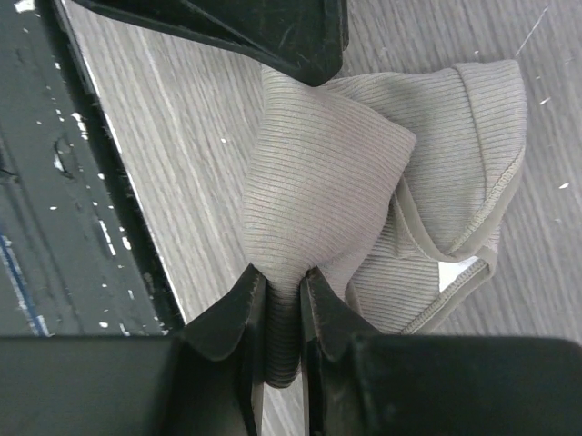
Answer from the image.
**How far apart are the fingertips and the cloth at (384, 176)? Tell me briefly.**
Roughly 5.1 cm.

